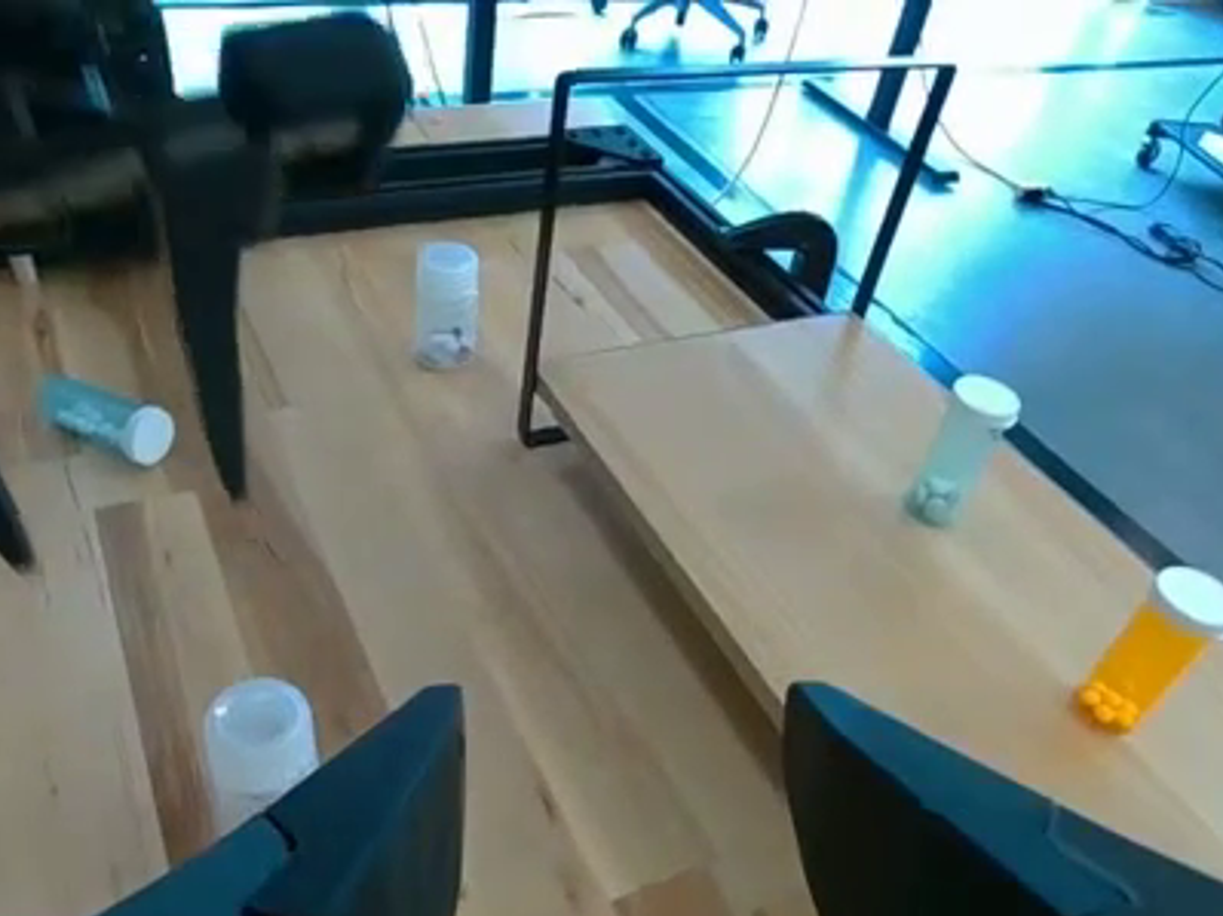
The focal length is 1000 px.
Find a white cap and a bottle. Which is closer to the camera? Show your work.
White cap: pixel (1196, 601), depth ~ 31.7 cm
Bottle: pixel (979, 415), depth ~ 39.0 cm
Comparison: 31.7 < 39.0
Answer: white cap
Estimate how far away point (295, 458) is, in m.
0.48
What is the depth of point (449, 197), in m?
0.67
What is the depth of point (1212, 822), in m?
0.33
